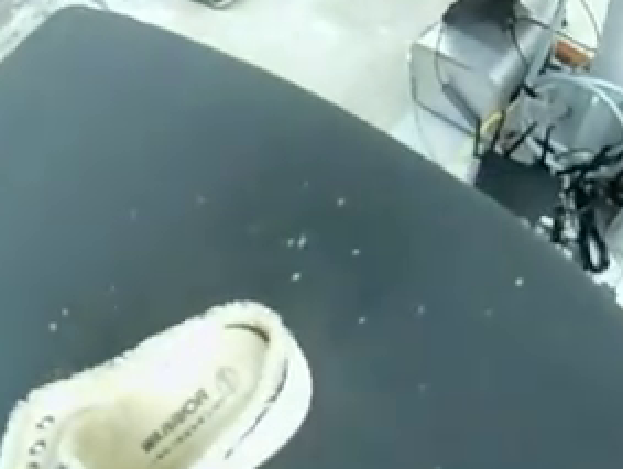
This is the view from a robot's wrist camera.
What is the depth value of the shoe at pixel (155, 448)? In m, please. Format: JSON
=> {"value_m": 0.23}
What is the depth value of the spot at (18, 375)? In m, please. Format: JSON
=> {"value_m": 0.29}
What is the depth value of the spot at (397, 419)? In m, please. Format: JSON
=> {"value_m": 0.24}
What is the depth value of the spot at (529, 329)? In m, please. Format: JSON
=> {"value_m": 0.25}
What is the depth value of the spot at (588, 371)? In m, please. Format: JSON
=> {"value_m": 0.23}
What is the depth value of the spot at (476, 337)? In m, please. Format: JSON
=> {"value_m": 0.25}
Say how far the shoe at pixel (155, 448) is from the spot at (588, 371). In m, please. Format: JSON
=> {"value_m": 0.26}
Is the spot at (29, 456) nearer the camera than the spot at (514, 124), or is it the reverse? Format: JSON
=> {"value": "spot at (29, 456)"}
